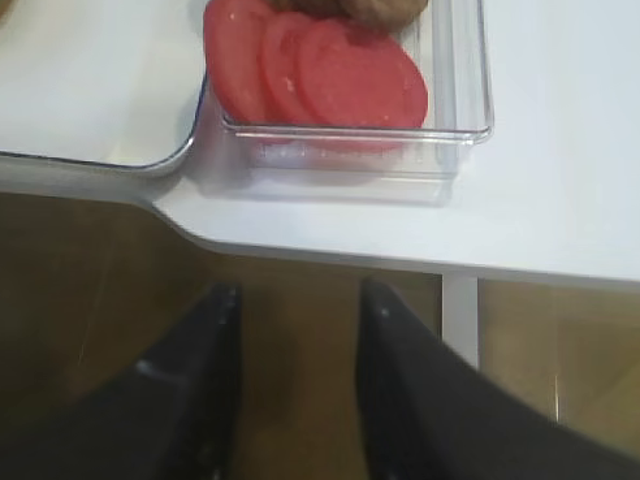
Calculate the distance from the point at (x=273, y=351) to the point at (x=186, y=349). I need it in millimeters. Just the number.
Answer:
1037
What's the depth of the point at (x=308, y=128) in this frame in millimeters? Just the number.
Answer:
304
From where this photo was taken, how far away is the point at (x=186, y=349) in millimeters? Just the number.
Answer:
90
